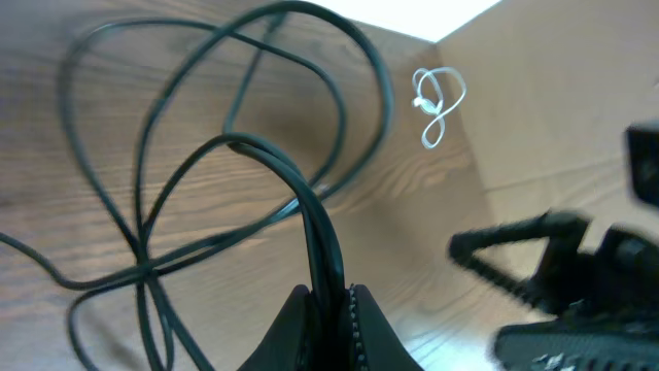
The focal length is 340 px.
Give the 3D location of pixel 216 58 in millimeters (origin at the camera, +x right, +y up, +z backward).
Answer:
(-144, 160, -418)

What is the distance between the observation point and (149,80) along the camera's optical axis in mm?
354

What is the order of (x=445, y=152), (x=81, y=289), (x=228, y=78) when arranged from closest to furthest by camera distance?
(x=81, y=289) < (x=228, y=78) < (x=445, y=152)

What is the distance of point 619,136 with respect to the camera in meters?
0.643

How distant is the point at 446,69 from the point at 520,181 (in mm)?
337

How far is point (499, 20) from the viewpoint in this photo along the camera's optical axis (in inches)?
29.71

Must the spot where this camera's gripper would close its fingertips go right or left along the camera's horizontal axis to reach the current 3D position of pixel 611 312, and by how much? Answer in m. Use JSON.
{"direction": "right", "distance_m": 0.147}

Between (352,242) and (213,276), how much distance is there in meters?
0.213

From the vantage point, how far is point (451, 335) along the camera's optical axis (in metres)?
0.601

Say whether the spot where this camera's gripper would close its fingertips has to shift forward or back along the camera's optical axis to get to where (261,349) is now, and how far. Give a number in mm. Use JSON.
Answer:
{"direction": "back", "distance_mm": 35}

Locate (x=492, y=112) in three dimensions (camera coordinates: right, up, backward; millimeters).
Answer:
(387, 176, -801)

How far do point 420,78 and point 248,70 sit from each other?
0.466 metres

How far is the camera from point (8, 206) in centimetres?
25.7

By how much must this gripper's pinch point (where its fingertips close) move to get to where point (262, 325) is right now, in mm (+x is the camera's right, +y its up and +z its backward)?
(-76, -120, -275)

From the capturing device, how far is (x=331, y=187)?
0.494 m

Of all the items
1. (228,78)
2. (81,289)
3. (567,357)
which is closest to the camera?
(567,357)

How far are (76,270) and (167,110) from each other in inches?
6.96

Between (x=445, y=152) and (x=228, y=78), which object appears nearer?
(x=228, y=78)

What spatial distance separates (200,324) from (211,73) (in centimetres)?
28.5

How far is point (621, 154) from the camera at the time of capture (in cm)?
64.5

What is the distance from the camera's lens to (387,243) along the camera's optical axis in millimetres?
546

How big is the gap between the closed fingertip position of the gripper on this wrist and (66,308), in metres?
0.278

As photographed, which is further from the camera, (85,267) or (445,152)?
(445,152)

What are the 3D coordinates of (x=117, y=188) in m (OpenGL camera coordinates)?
(-0.199, -0.002, -0.310)

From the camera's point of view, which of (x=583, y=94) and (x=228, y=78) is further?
(x=583, y=94)

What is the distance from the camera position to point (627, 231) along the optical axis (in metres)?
0.188

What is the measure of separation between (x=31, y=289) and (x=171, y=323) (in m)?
0.110
